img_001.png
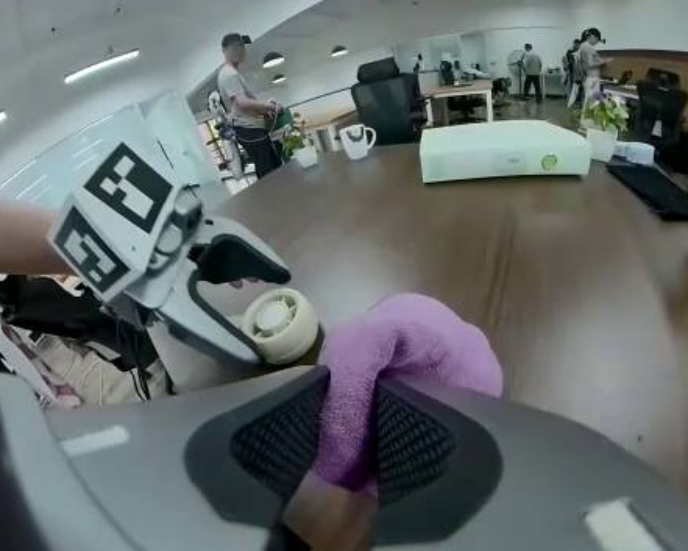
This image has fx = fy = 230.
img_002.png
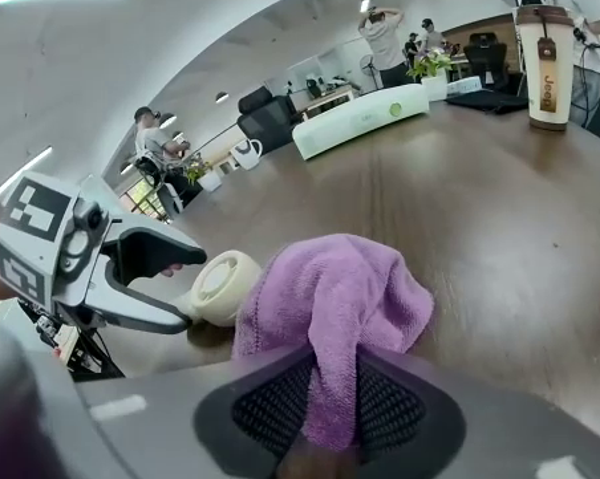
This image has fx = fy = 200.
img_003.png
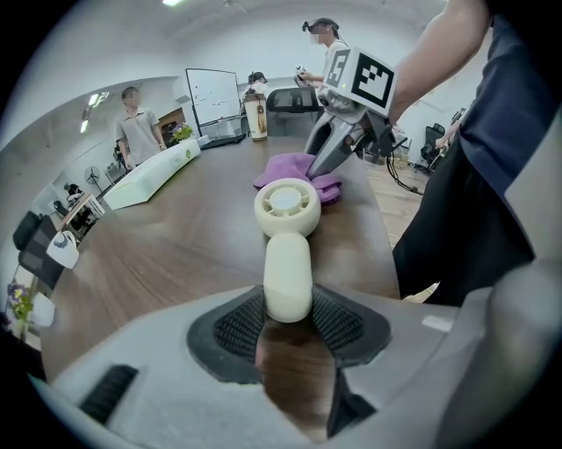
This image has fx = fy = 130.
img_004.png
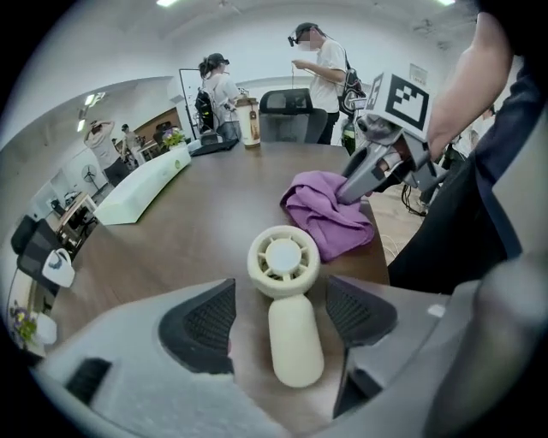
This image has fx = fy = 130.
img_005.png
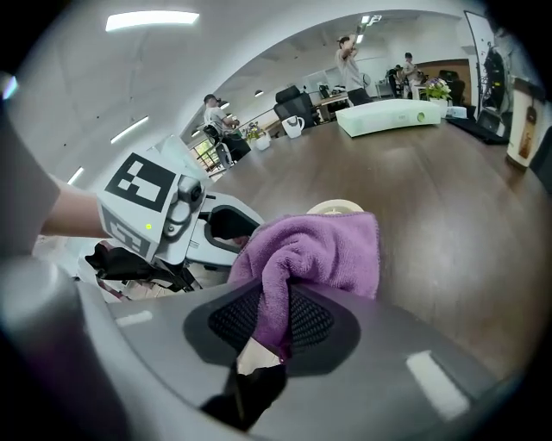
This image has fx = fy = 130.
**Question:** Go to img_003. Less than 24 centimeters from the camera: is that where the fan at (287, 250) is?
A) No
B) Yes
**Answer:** B)

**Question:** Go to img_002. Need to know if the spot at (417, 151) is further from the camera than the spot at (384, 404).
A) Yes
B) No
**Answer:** A)

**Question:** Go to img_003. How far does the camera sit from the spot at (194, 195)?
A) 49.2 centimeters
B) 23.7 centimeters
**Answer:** B)

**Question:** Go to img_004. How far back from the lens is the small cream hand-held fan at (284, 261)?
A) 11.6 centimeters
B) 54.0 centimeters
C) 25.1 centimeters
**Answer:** A)

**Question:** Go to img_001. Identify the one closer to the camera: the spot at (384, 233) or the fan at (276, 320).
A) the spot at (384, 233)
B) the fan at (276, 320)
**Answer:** B)

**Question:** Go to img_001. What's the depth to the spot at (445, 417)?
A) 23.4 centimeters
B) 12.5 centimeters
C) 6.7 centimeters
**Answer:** C)

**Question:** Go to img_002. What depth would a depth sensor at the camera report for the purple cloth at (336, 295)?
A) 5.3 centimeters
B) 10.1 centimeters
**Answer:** B)

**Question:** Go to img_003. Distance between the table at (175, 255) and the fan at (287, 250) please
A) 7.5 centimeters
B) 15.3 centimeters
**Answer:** B)

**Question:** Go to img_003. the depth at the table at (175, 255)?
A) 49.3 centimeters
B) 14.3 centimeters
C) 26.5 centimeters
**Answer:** B)

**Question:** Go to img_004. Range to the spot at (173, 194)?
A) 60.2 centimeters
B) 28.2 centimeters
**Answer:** B)

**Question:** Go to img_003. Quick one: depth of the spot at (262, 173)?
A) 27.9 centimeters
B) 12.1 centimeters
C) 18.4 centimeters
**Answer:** A)

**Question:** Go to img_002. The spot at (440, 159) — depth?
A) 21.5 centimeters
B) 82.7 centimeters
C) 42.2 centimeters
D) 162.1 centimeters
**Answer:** A)

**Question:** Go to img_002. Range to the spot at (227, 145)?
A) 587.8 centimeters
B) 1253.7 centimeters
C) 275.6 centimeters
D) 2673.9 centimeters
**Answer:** C)

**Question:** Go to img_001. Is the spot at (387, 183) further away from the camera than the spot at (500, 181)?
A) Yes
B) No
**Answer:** A)

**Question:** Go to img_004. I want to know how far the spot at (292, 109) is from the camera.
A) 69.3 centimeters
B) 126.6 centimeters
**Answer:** A)

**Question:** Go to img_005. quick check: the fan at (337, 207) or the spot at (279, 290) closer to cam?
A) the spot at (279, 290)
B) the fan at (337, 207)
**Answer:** A)

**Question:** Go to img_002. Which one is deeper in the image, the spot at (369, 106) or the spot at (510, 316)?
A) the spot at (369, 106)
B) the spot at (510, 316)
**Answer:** A)

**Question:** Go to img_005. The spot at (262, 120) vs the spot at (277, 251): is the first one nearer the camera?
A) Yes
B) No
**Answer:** B)

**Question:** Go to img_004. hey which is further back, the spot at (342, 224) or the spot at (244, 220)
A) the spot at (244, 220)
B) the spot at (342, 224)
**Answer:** A)

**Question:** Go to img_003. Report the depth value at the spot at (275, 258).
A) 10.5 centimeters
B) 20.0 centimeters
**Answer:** A)

